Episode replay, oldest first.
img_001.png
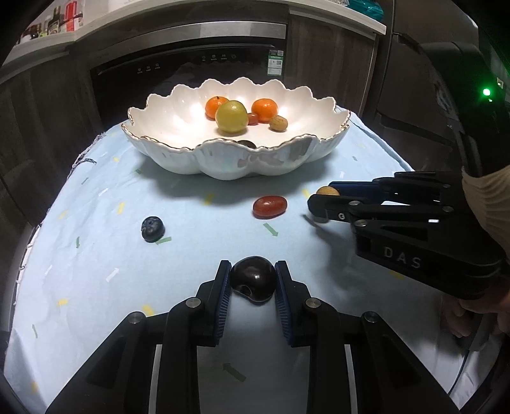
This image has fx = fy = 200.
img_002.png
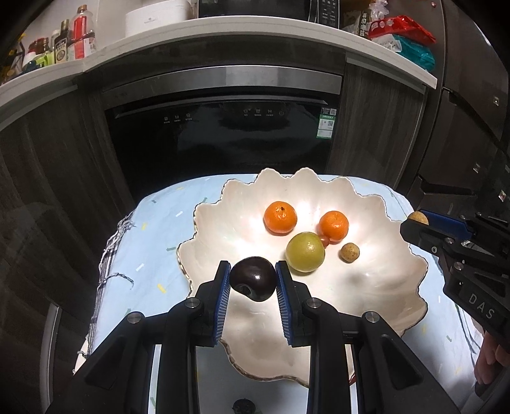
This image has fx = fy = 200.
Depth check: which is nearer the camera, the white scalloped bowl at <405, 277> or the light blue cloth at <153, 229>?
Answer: white scalloped bowl
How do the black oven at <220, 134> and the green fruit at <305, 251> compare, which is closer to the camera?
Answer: green fruit
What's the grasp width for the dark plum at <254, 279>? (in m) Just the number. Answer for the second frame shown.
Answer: 0.027
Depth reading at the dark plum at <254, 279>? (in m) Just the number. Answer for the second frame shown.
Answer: 0.104
